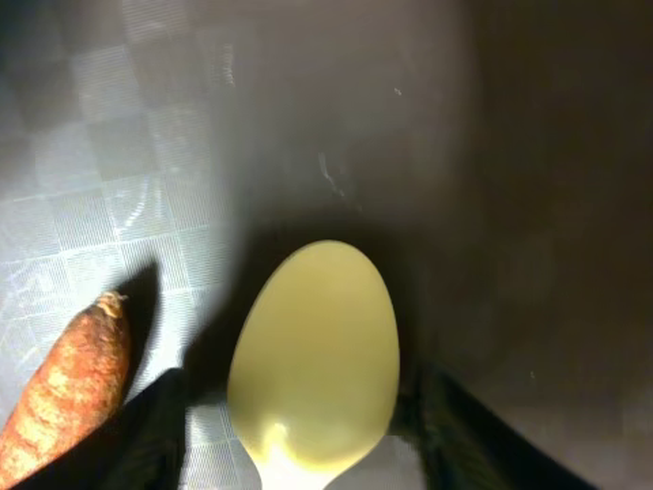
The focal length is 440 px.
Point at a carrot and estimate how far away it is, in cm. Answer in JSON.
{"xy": [74, 389], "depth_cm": 8.0}
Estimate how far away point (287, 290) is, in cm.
8.0
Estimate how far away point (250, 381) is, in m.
0.08
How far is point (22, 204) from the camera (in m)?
0.09
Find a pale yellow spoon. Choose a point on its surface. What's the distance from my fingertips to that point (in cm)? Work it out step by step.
Where the fingertips would meet: pixel (291, 405), depth: about 9.5 cm
Pale yellow spoon: pixel (313, 381), depth: about 7.7 cm
Ahead = object depth - fingertip depth = 7.7 - 9.5 = -1.8 cm
Right of the fingertips: about 0.4 cm
Down from the fingertips: about -1.1 cm
Distance = sqrt(ahead^2 + right^2 + down^2) = sqrt((-1.8)^2 + 0.4^2 + (-1.1)^2) = 2.1 cm
